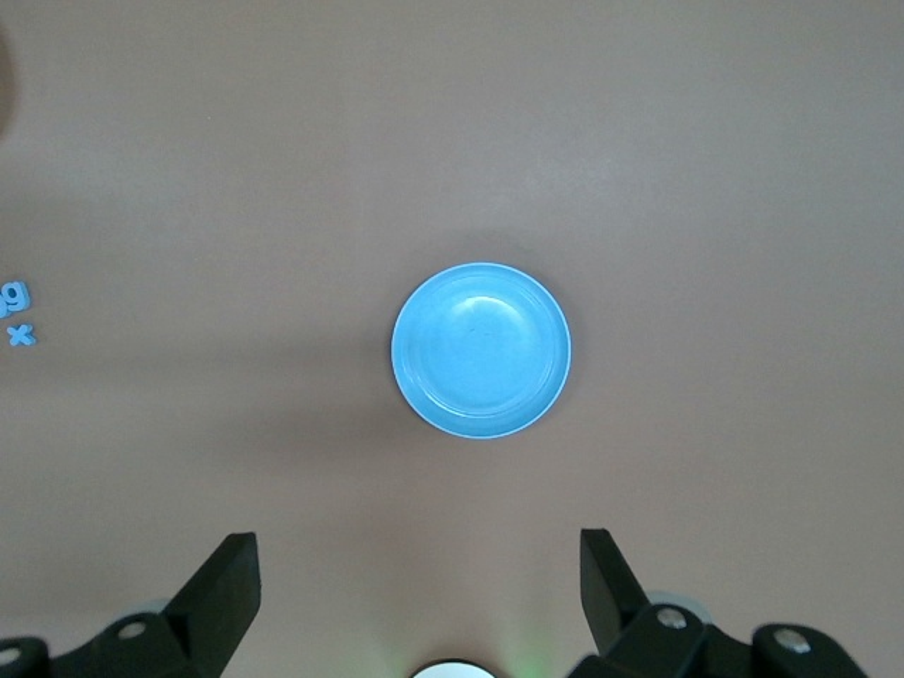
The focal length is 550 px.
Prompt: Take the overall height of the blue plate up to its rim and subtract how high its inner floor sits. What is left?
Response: 0.018m.

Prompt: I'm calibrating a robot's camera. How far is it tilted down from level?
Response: 80 deg.

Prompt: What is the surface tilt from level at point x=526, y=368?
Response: 10 deg.

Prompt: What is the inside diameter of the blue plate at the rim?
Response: 0.183m.

